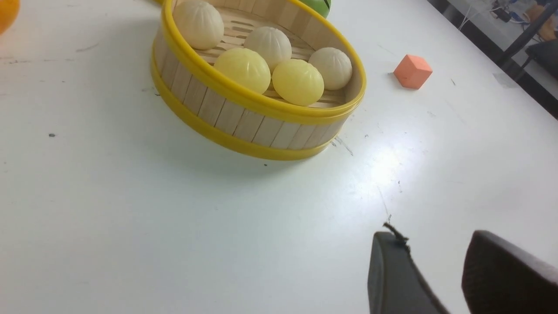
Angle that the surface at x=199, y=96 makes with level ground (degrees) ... 90
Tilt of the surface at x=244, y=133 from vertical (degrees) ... 1
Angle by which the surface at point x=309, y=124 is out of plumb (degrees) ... 0
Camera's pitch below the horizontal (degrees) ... 42
